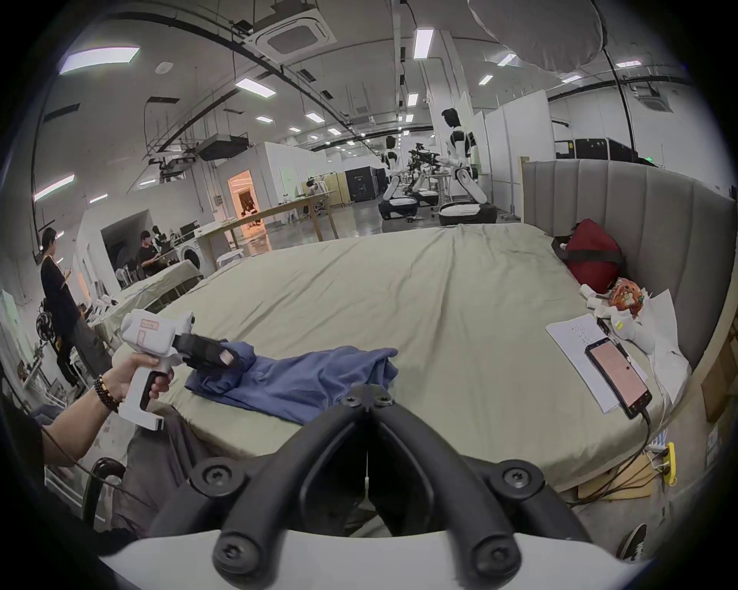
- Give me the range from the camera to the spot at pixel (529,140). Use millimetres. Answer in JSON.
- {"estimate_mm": 1767}
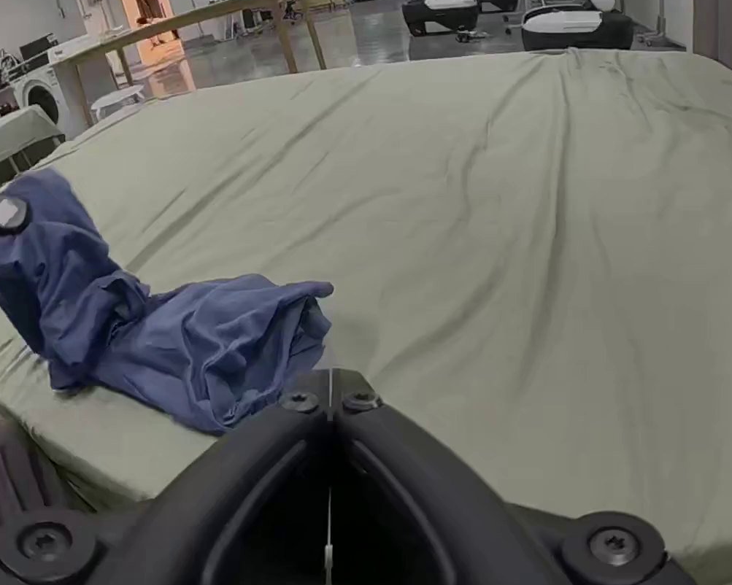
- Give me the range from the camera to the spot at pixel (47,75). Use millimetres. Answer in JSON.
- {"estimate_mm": 1966}
